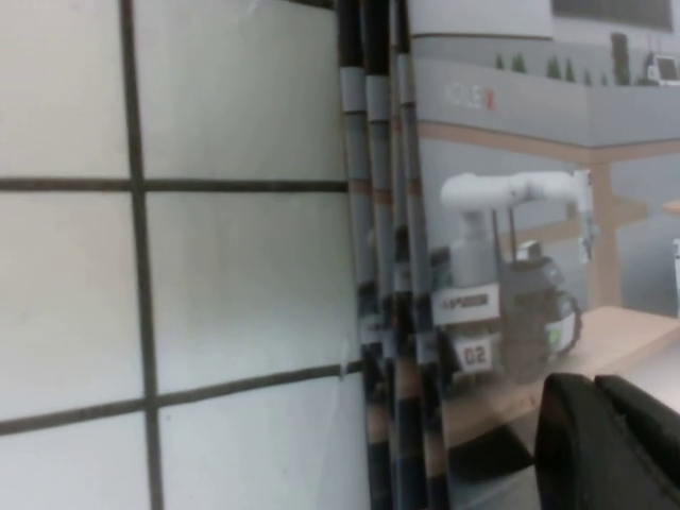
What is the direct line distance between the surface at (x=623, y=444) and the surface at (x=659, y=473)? 0.6 cm
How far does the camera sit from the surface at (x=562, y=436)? 9.7 cm
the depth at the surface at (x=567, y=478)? 9.4 cm
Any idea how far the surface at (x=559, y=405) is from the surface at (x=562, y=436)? 0.5 cm
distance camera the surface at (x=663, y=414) 9.5 cm
